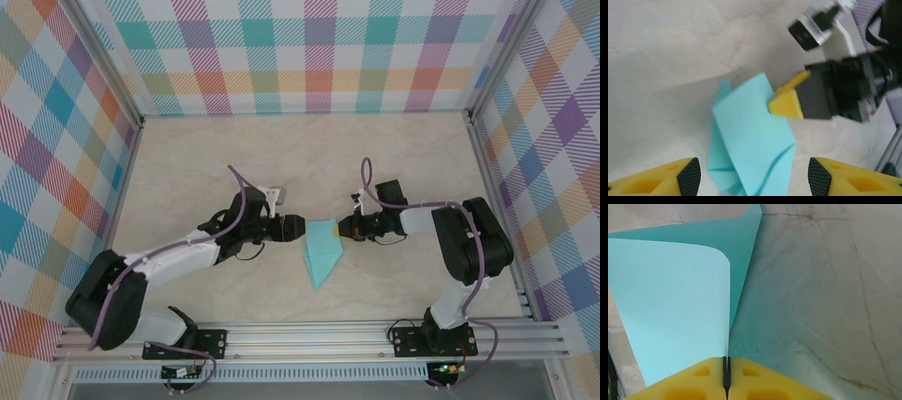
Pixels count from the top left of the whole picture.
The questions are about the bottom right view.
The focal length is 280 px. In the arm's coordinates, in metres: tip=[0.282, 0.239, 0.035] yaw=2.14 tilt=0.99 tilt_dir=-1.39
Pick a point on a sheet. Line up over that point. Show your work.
Sheet: pixel (677, 288)
Going straight down, the gripper lands at: (786, 352)
Gap right in the image ≈ -0.036 m
Gap up in the image ≈ 0.023 m
Image right, in the arm's axes = (cos(yaw), sin(yaw)) = (cos(2.14), sin(2.14)) = (-0.539, 0.842)
Image up, in the arm's axes = (-sin(yaw), cos(yaw)) = (-0.842, -0.539)
Move = gap right × image right + gap up × image up = -0.036 × (-0.539, 0.842) + 0.023 × (-0.842, -0.539) = (0.000, -0.043) m
New position = tip + move = (0.282, 0.239) + (0.000, -0.043) = (0.282, 0.196) m
Length of the move = √(0.000² + (-0.043)²) = 0.043 m
Lined up to begin with (within 0.02 m)? 0.043 ≥ 0.02, so no
